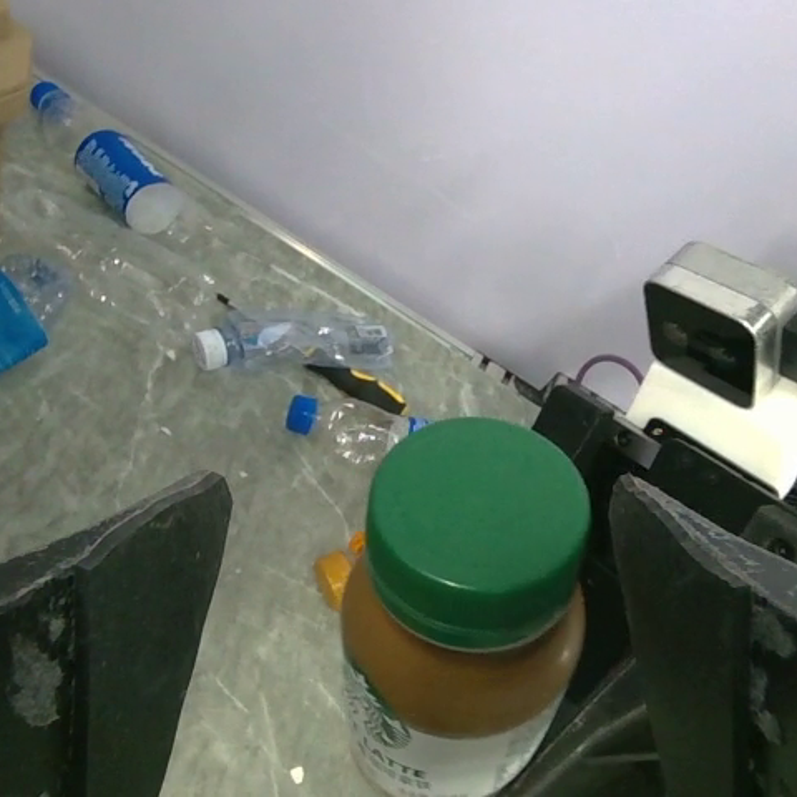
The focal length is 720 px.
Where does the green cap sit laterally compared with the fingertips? 0.012 m to the right or so.
